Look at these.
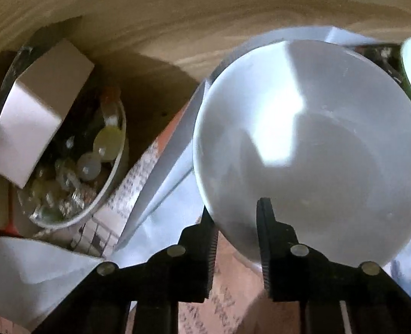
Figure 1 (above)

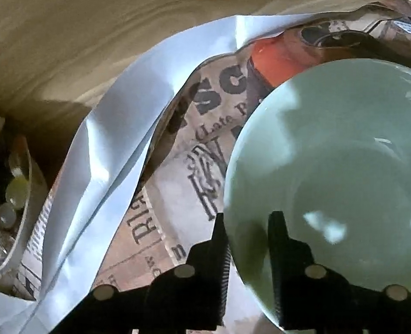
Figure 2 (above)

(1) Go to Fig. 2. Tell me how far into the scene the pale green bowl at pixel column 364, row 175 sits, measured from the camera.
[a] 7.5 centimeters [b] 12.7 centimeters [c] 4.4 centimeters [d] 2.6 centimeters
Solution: [b] 12.7 centimeters
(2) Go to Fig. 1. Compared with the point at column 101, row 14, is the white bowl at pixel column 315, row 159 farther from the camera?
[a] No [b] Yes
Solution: [b] Yes
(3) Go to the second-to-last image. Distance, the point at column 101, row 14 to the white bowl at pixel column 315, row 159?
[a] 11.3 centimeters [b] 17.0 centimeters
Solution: [b] 17.0 centimeters
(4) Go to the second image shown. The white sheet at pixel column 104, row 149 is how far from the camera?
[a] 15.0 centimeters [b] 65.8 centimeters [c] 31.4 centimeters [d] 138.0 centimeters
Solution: [a] 15.0 centimeters
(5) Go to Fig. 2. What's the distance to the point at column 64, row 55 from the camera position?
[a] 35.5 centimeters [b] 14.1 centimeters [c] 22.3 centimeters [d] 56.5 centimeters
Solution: [b] 14.1 centimeters
